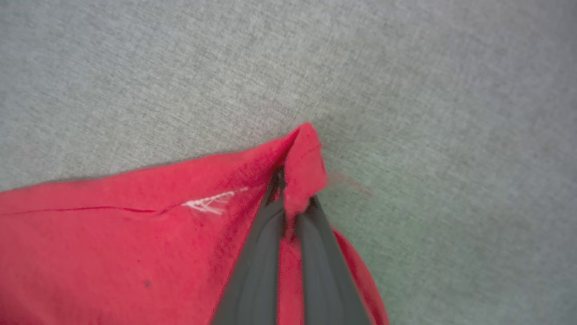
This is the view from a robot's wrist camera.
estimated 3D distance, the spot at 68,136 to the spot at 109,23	5.6 centimeters
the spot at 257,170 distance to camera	9.3 centimeters
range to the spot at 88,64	9.7 centimeters
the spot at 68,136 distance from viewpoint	10.0 centimeters
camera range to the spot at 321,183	9.1 centimeters
